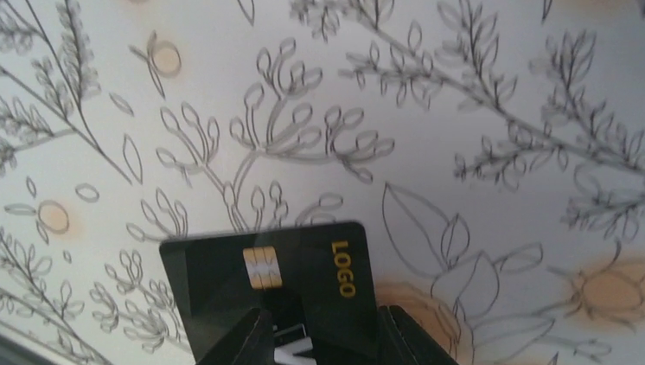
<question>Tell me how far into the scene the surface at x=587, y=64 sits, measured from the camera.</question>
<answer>2.8 inches.</answer>
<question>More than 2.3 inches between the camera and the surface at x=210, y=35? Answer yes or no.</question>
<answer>Yes.</answer>
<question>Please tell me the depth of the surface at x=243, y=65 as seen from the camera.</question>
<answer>3.2 inches.</answer>
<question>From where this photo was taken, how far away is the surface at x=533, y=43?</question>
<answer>2.8 inches.</answer>
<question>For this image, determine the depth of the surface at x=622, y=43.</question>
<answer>2.8 inches.</answer>
